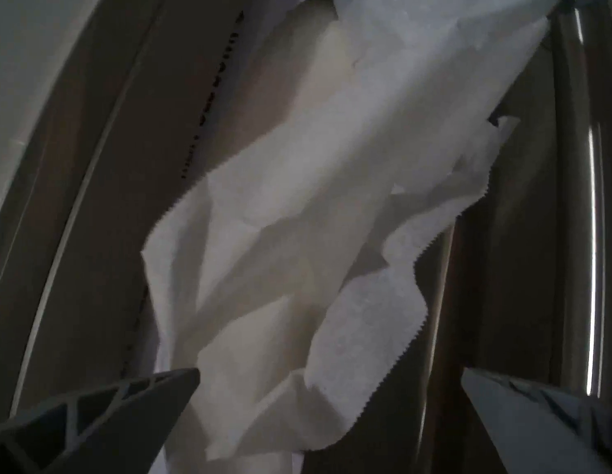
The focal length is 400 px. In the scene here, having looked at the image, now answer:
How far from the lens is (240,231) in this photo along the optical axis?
0.128m

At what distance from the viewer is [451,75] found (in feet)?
0.429

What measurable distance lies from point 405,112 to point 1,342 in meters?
0.159

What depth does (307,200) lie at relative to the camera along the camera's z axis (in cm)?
12.7

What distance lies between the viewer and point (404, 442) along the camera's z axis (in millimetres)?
171

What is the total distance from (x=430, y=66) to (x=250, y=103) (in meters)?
0.096

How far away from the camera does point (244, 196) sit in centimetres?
12.6

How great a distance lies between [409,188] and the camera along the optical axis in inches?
6.31

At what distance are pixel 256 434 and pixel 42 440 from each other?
0.300 ft

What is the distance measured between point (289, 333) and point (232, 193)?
0.064 m

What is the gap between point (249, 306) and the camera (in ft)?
0.496

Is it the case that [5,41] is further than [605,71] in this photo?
No

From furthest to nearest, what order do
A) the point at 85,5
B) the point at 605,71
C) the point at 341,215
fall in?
the point at 605,71, the point at 85,5, the point at 341,215

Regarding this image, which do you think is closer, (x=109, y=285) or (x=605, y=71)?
(x=109, y=285)

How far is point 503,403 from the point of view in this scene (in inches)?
3.36

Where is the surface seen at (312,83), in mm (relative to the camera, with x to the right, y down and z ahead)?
(3, -81, 210)

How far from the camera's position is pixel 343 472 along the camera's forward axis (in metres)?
0.158

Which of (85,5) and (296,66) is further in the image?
(296,66)

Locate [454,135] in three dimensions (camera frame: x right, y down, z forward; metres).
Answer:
(0.059, -0.041, 0.155)

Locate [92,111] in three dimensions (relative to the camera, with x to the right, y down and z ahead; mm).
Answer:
(-85, -51, 156)

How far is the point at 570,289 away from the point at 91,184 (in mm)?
207

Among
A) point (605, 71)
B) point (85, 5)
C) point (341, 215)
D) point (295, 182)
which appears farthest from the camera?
point (605, 71)

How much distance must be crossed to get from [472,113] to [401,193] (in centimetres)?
4.1
